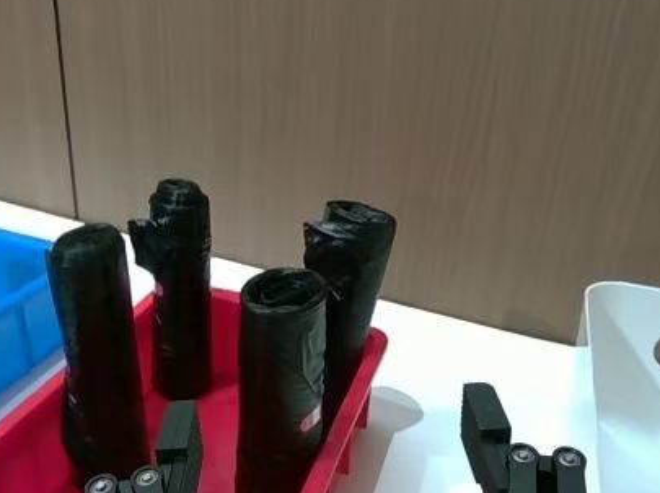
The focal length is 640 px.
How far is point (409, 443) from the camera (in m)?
0.451
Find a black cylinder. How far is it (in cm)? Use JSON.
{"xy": [281, 300], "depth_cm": 30.7}
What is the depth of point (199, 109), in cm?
63.5
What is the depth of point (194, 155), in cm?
65.6
